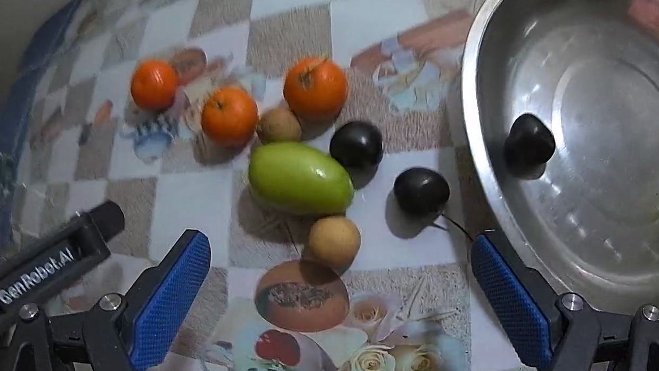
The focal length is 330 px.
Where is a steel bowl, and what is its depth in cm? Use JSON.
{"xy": [613, 221], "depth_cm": 13.1}
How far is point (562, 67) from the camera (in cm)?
17.1
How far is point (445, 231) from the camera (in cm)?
15.7
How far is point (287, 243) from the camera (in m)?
0.174
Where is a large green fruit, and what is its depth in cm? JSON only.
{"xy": [293, 178], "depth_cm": 15.3}
